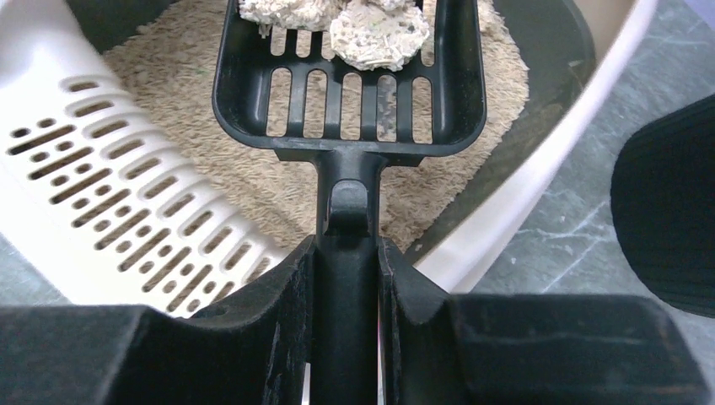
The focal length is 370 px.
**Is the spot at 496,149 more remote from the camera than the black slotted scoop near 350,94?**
Yes

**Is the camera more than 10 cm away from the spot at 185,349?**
No

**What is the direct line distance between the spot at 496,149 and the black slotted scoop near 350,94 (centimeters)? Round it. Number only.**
16

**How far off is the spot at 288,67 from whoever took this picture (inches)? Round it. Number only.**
6

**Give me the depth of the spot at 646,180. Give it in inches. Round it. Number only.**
12

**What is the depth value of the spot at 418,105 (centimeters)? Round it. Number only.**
27

